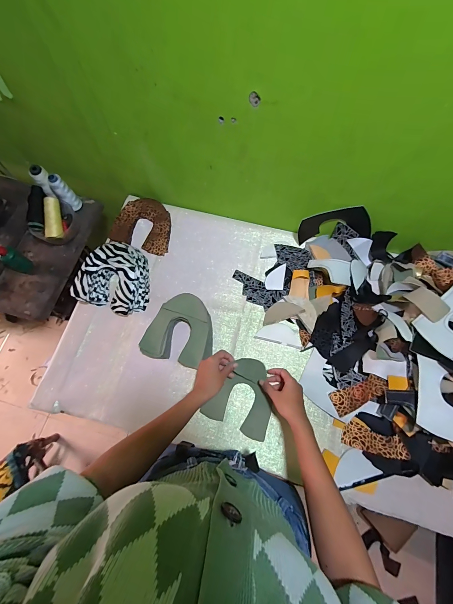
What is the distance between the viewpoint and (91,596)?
156 millimetres

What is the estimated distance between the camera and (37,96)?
0.586 meters

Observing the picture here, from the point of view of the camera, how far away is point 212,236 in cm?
74.8

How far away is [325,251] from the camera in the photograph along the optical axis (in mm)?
725

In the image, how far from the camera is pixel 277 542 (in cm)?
24.3

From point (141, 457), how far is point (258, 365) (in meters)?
0.305

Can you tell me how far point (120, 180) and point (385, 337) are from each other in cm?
80.1

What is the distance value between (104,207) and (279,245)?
54.8 cm

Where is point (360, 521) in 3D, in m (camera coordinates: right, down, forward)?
(0.569, 0.933, 1.140)

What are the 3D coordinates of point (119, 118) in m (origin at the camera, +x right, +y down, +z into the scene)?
(-0.225, -0.387, 0.565)

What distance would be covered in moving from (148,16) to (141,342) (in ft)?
1.860

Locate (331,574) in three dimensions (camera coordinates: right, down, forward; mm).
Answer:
(130, 335, 329)

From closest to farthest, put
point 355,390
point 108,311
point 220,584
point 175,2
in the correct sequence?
point 220,584 → point 175,2 → point 355,390 → point 108,311

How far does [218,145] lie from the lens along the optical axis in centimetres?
56.8

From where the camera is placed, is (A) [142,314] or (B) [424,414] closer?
(B) [424,414]

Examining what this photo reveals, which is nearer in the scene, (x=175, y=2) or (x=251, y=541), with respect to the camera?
(x=251, y=541)

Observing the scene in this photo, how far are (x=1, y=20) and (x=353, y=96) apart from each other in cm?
60.6

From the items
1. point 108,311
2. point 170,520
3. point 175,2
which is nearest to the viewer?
point 170,520

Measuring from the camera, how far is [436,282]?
2.189 feet

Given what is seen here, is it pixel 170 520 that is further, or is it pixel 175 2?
pixel 175 2

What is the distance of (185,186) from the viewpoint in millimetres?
721

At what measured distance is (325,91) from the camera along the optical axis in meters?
0.427

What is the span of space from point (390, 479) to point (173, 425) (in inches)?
18.29
